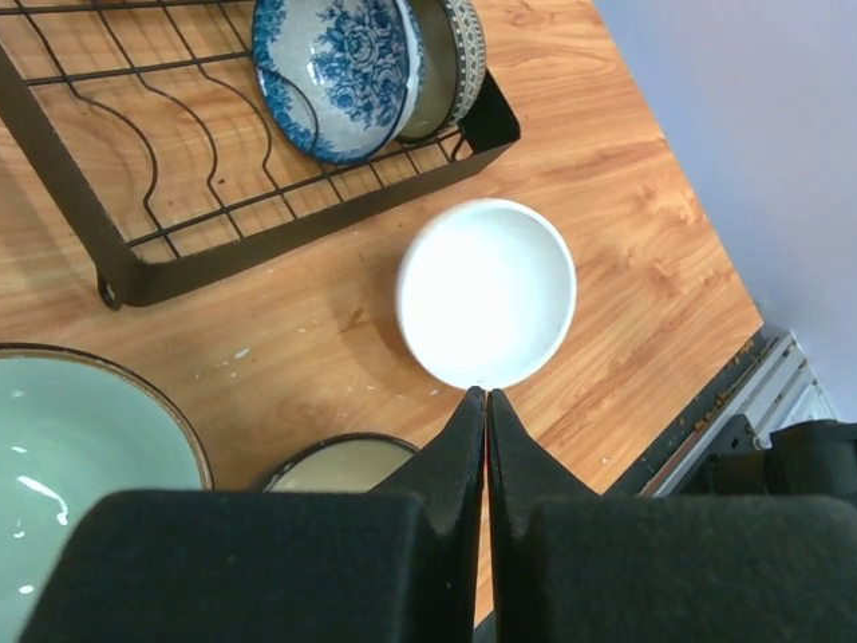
Q: After a 60 centimetres push forward along its pointing axis, is the end effector still shy of the blue-patterned bowl located at column 336, row 47?
A: No
Q: how far is the green bowl located at column 44, row 432 in front of gripper along the direction its pointing
A: 2.4 centimetres
Q: how far in front of the tool tip is the rack located at column 186, row 190, along the approach
A: 18.5 centimetres
Q: Tell me the sideways offset of the blue-patterned bowl located at column 336, row 47 relative to the end effector.
A: 10.1 centimetres left
Q: The green bowl located at column 44, row 432 sits on which side of the fingers, left or right?
A: Left
Q: What's the lateral misalignment of the rack located at column 186, row 190 relative to the jaws?
A: 17.4 centimetres left
